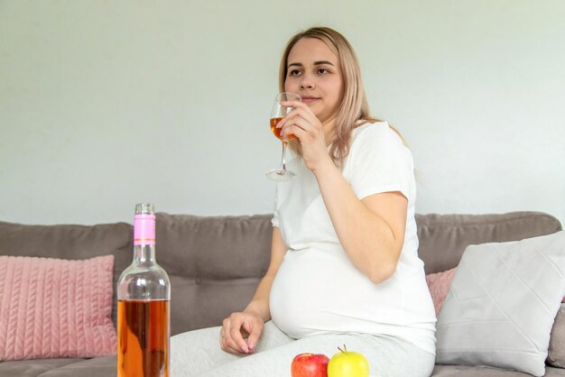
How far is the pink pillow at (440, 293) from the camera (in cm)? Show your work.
Endpoints: (438, 272), (438, 314)
Real size ≈ 12.8 cm
Apparent size = 314 - 272 = 42 px
Focal length ≈ 660 px
Depth = focal length * real size / apparent size = 660 * 12.8 / 42 = 201.1 cm
